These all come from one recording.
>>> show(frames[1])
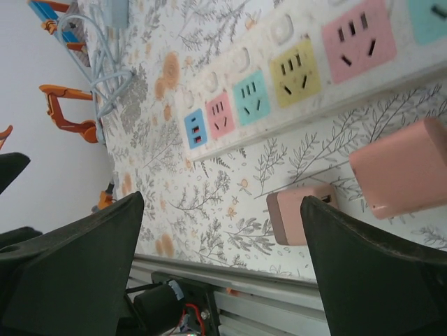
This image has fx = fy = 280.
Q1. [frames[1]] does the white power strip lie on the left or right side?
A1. right

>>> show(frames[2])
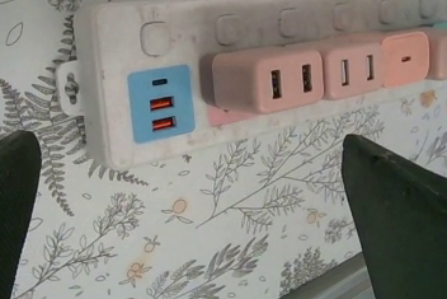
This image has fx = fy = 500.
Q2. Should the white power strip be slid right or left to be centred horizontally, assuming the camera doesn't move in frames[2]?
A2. right

